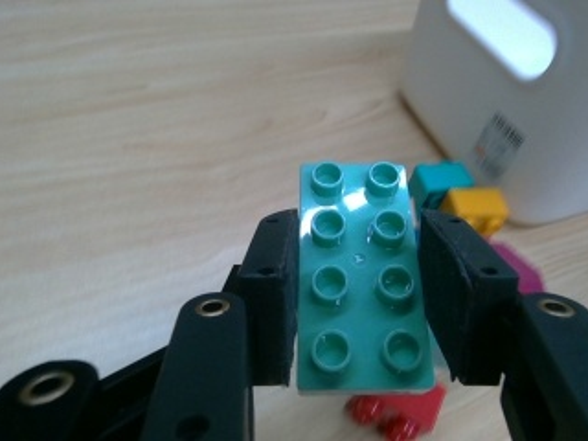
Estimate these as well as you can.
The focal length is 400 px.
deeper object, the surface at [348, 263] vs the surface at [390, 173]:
the surface at [390, 173]
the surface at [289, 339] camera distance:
8.2 centimetres
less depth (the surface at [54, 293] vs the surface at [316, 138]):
the surface at [54, 293]
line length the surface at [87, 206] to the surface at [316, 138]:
15.0 centimetres
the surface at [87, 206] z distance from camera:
23.0 centimetres
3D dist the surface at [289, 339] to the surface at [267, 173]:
18.5 centimetres
